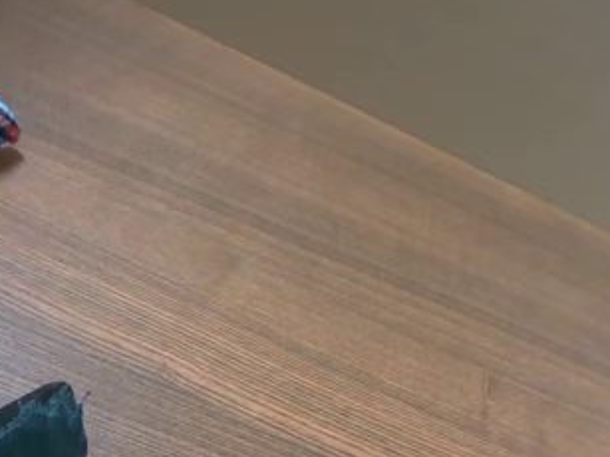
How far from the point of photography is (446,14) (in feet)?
1.813

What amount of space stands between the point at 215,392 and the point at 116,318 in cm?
6.1

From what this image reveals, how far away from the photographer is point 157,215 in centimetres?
39.9

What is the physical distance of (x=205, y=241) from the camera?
1.294ft

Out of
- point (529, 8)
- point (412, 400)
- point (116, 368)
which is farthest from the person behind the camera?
point (529, 8)

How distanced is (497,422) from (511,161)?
0.317 metres

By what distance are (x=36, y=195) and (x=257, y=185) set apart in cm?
14.1

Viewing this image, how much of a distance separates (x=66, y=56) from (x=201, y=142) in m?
0.126

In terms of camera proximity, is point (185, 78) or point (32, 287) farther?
point (185, 78)

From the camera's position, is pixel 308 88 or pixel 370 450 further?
pixel 308 88

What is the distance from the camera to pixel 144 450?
279mm

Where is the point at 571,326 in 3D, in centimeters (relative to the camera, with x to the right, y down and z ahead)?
(19.5, 7.3, 45.5)

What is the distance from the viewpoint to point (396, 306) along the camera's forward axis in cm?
40.5

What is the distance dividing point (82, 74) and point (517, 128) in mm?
373

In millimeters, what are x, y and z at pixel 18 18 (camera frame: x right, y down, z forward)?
(-220, -164, 527)

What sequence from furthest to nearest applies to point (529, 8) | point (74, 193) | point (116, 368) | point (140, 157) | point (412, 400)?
point (529, 8) → point (140, 157) → point (74, 193) → point (412, 400) → point (116, 368)

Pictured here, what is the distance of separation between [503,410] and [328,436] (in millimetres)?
115

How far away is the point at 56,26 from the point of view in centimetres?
53.8

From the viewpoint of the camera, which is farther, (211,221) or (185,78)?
(185,78)

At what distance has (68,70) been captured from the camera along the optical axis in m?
0.492

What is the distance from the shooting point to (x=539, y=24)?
0.532m

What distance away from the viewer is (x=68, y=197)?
0.383 m

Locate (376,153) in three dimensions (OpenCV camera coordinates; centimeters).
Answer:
(6.3, -6.6, 56.2)
